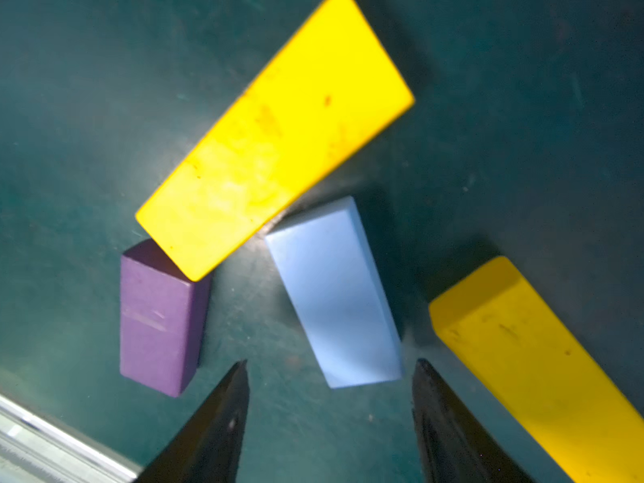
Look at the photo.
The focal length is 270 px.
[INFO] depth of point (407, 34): 7 cm
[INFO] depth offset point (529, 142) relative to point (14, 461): -12 cm
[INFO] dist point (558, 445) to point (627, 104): 10 cm
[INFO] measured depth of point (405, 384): 12 cm
